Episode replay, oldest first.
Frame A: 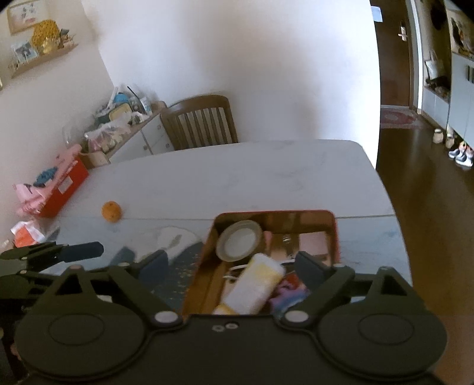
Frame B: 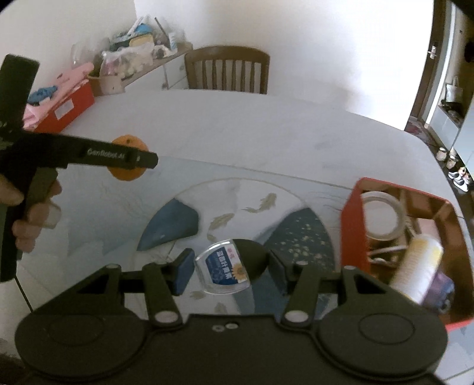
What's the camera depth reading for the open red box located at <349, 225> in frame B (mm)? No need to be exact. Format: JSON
{"value_mm": 231}
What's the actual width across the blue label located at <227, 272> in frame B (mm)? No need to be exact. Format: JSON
{"value_mm": 16}
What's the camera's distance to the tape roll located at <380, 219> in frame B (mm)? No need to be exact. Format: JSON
{"value_mm": 223}
